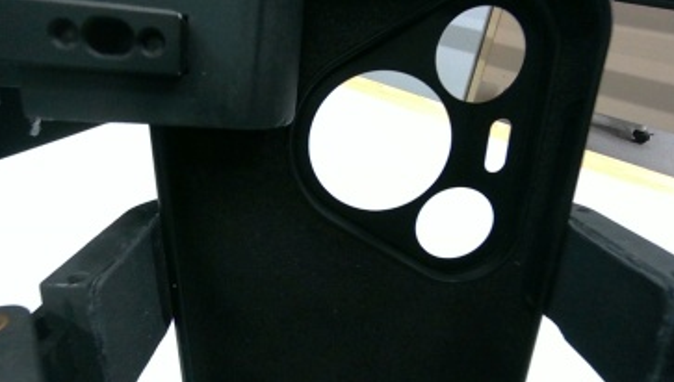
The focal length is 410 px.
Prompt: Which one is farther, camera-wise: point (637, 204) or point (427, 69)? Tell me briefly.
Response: Point (637, 204).

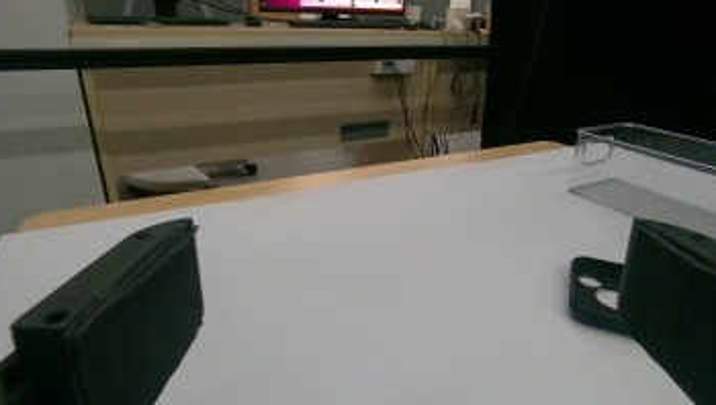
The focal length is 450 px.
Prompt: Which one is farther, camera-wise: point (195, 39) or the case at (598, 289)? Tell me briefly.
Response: Point (195, 39).

